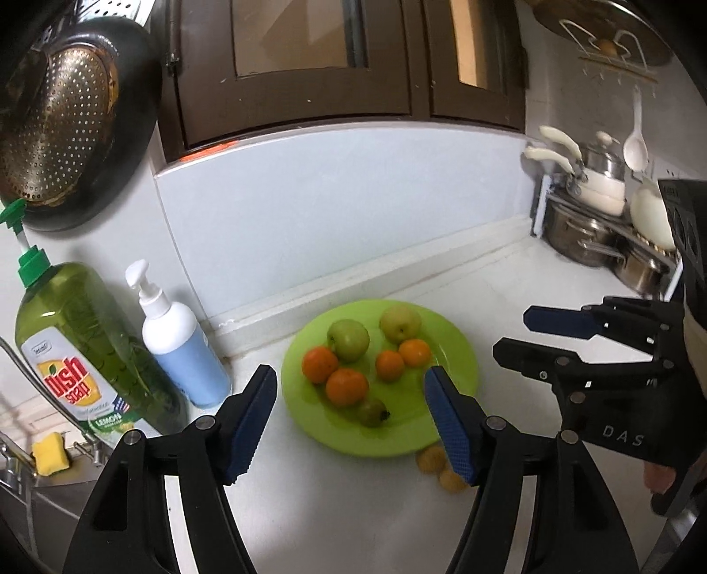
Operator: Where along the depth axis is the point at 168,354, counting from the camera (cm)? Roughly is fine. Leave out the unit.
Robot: 20
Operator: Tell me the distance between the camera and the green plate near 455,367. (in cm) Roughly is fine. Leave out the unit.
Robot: 29
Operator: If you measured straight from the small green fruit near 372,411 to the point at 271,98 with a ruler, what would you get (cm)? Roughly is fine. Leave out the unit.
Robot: 38
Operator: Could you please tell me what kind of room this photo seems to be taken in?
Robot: A kitchen
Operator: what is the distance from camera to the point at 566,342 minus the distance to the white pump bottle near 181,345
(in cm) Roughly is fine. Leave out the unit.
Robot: 9
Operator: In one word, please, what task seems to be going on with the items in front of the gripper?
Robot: Sorting
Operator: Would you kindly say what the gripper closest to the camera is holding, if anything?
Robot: Nothing, it is empty
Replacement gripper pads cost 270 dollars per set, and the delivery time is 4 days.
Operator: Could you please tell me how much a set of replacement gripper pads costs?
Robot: 270 dollars
